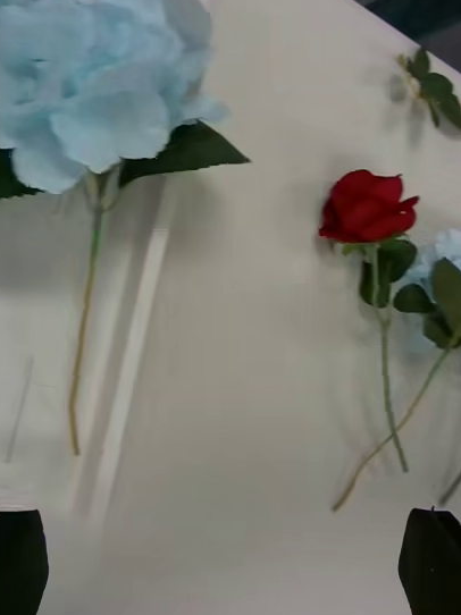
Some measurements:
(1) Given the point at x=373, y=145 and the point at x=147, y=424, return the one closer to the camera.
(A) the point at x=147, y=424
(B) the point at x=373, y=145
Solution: A
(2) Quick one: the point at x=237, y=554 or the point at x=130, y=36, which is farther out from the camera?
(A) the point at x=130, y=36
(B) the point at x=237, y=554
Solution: B
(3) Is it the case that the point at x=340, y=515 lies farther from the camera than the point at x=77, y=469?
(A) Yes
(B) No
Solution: A
